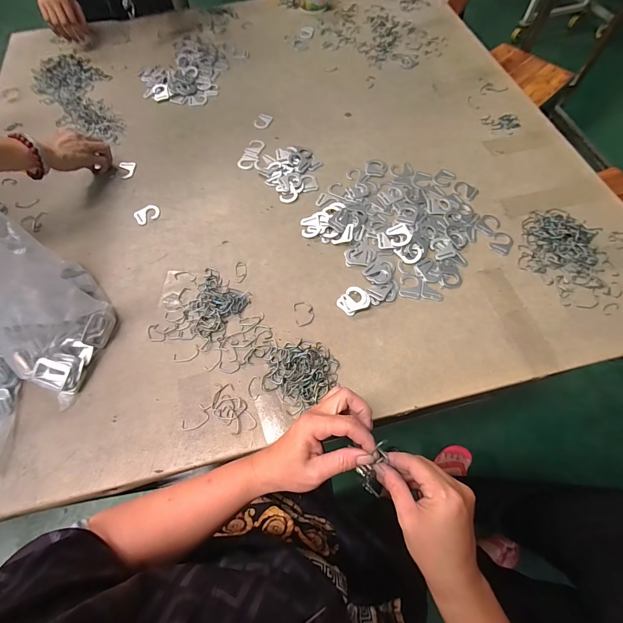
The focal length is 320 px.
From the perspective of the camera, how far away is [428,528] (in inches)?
10.47

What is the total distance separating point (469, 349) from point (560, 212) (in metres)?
0.327

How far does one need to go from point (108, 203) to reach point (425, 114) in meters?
0.706

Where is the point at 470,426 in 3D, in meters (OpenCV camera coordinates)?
(0.593, 0.431, 1.181)

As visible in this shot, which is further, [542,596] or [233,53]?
[233,53]

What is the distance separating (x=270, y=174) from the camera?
632 mm

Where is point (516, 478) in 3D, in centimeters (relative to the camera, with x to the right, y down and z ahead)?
(71.4, 58.3, 110.3)

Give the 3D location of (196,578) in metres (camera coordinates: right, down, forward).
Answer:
(-0.092, 0.214, 0.254)

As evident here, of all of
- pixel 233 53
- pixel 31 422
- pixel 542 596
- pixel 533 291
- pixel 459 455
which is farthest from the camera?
pixel 459 455

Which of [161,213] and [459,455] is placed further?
[459,455]

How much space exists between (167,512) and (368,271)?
416mm

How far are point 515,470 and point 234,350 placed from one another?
1.161m

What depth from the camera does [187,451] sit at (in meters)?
0.424

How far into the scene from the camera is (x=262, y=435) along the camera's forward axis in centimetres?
42.9

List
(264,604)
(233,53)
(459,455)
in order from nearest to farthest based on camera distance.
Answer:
1. (264,604)
2. (233,53)
3. (459,455)

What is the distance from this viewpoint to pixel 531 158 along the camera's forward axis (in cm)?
63.2

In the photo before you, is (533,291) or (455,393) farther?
(533,291)

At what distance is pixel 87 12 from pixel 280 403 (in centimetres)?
125.4

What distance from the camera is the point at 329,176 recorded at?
2.093ft

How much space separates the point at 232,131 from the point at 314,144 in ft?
0.627

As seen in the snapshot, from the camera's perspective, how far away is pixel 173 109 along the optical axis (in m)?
0.758

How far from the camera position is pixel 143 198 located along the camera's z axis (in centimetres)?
62.0

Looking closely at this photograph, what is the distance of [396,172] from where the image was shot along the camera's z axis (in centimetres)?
63.7
